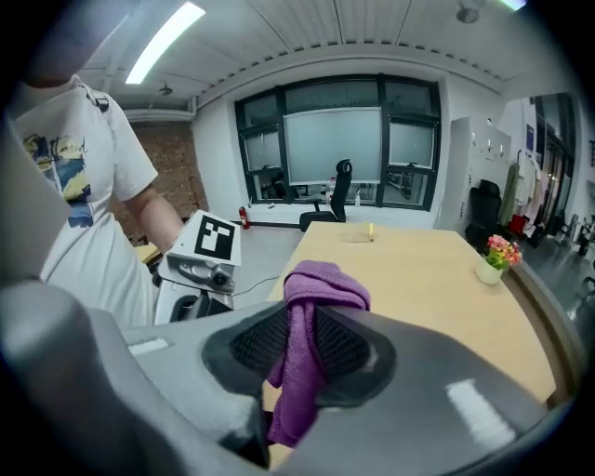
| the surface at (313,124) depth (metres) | 1.9 |
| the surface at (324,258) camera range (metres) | 0.6 |
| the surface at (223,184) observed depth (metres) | 2.5 |
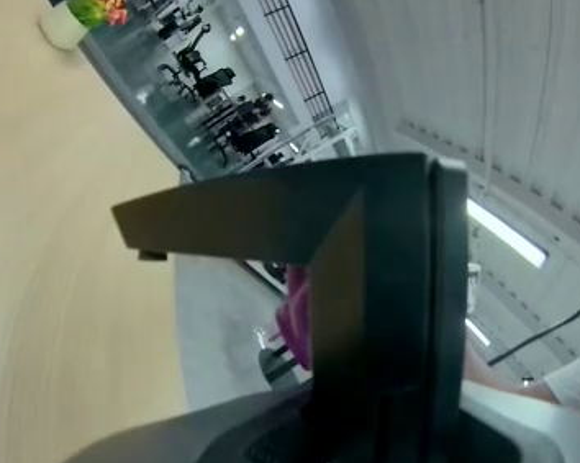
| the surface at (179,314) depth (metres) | 1.5 |
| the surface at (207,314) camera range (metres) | 1.8 |
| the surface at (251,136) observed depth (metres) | 4.4 |
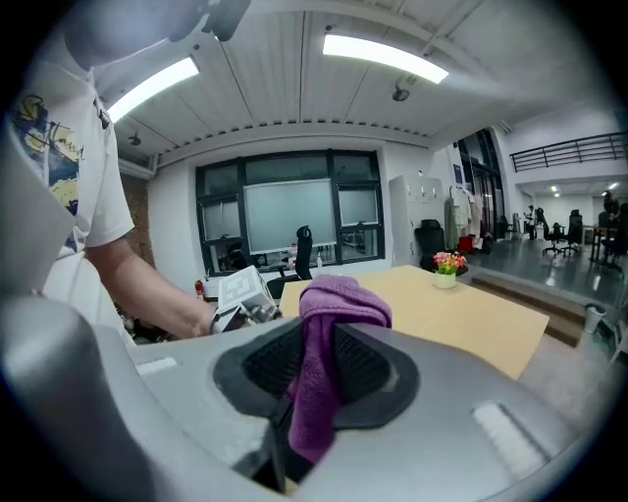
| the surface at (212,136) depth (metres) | 1.8 |
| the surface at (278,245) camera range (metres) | 2.5 |
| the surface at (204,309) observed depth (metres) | 0.2 |
